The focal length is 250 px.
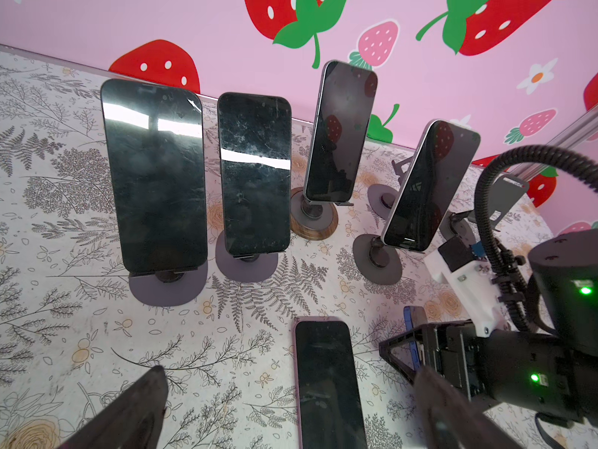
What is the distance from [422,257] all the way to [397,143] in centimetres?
31.2

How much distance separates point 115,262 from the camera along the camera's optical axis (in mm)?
277

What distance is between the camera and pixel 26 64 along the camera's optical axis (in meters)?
0.389

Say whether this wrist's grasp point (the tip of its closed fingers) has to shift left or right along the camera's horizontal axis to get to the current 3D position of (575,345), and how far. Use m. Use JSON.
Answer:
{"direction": "right", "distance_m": 0.181}

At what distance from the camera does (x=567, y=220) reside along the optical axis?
24.67 inches

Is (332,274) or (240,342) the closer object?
(240,342)

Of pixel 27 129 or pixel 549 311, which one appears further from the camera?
pixel 27 129

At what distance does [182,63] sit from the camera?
462 mm

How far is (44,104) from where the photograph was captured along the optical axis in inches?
14.19

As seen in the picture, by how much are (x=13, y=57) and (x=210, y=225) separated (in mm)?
408

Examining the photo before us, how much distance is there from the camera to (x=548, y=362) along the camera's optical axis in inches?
7.37

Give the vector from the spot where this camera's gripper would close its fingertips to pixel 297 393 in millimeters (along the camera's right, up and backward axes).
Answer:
(2, -111, -166)

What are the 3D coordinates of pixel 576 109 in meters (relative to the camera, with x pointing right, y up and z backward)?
(0.618, 0.240, -0.593)

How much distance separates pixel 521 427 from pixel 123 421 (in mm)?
463

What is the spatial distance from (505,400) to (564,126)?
71.3cm

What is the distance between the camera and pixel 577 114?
602mm

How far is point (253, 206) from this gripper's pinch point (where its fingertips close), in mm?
187

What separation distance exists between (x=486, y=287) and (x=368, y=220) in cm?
21.3

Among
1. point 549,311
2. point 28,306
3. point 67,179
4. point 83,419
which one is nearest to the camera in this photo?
point 549,311

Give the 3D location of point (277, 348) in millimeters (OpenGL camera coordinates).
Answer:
(-26, -132, -281)

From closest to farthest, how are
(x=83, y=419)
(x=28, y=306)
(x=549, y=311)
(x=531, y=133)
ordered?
(x=549, y=311) < (x=83, y=419) < (x=28, y=306) < (x=531, y=133)

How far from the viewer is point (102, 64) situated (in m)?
0.450

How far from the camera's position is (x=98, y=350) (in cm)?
23.1

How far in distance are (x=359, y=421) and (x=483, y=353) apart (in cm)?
13.8

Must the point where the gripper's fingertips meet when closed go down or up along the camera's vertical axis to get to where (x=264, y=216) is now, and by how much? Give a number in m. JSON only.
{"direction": "up", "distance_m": 0.062}

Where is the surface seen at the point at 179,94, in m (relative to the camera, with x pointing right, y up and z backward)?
(-0.097, 0.097, -0.205)

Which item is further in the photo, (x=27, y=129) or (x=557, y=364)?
(x=27, y=129)
